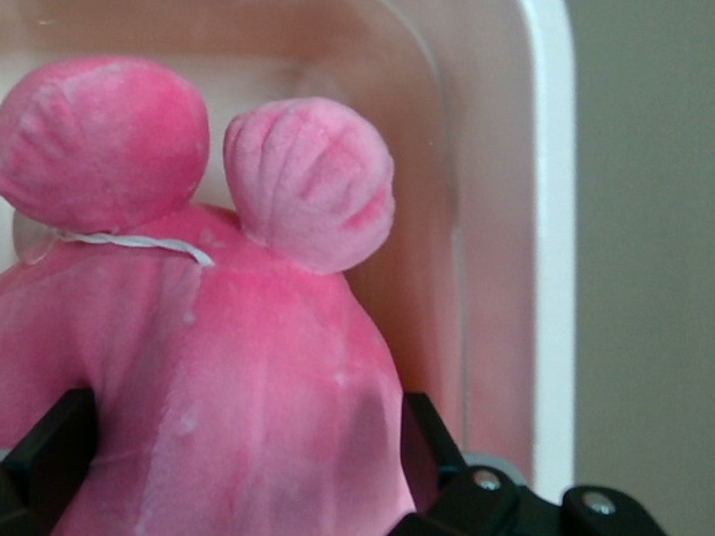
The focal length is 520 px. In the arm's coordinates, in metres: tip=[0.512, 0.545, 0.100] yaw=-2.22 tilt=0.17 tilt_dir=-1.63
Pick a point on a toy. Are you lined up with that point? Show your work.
Toy: pixel (231, 363)
Where the gripper would land: (254, 404)
Offset right in the picture ≈ -0.008 m
Offset up in the picture ≈ 0.020 m
Picture right, in the arm's axes = (cos(yaw), sin(yaw)) = (cos(-2.22), sin(-2.22)) = (-0.605, -0.797)
Picture up, in the arm's axes = (-sin(yaw), cos(yaw)) = (0.797, -0.605)
Move = offset right × picture right + offset up × picture up = -0.008 × (-0.605, -0.797) + 0.020 × (0.797, -0.605) = (0.021, -0.006) m
Goal = tip + move = (0.512, 0.545) + (0.021, -0.006) = (0.533, 0.539) m
Length of the move = √(0.021² + (-0.006)²) = 0.022 m
Lined up (within 0.02 m)? 0.022 ≥ 0.02, so no
